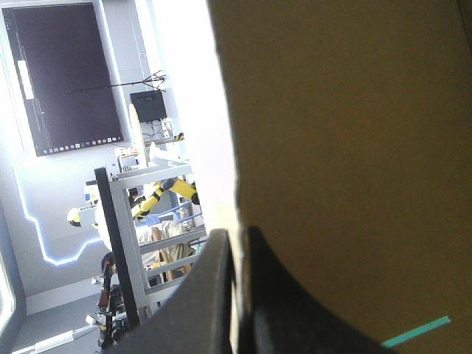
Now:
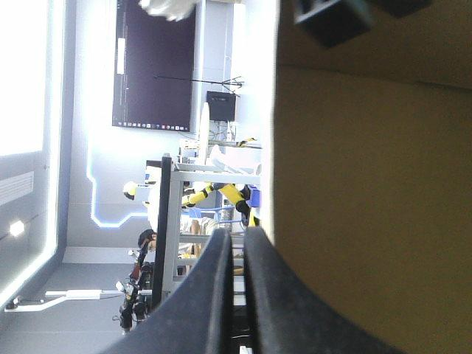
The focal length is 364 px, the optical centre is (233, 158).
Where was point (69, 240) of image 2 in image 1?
[27, 289]
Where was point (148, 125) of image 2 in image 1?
[77, 145]
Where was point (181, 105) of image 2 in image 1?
[107, 115]
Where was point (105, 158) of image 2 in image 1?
[39, 192]
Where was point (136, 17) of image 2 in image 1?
[29, 33]
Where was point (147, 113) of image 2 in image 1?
[71, 132]
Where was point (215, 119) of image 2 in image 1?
[147, 121]
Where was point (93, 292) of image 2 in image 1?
[65, 335]
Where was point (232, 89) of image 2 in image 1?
[156, 85]
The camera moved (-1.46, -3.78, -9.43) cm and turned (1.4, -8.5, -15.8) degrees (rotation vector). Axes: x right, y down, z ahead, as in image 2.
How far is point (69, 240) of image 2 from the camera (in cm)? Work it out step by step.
Same point in image 1: (27, 289)
Lens distortion: small
Without the rotation = (27, 289) rotated by (-1.4, 8.5, 15.8) degrees = (65, 239)
Parallax in x = 65 - 69 = -4 px, too small to triangulate
Depth by eye: about 558.3 cm
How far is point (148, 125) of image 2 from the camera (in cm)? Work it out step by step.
Same point in image 1: (77, 145)
Lens distortion: small
Without the rotation = (77, 145) rotated by (-1.4, 8.5, 15.8) degrees = (145, 122)
Parallax in x = 145 - 148 = -3 px, too small to triangulate
Depth by eye: about 536.4 cm
